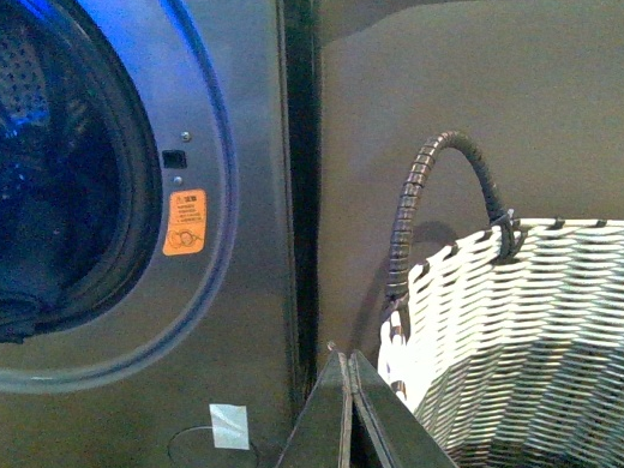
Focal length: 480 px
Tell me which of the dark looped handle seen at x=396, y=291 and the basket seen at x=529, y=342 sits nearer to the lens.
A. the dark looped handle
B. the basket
A. the dark looped handle

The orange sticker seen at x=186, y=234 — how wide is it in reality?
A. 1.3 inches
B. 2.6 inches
A. 1.3 inches

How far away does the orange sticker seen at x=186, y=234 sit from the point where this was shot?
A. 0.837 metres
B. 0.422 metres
B. 0.422 metres

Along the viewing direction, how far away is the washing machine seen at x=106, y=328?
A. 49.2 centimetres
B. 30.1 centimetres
A. 49.2 centimetres

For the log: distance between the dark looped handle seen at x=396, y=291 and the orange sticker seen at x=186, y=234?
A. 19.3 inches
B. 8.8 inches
B. 8.8 inches

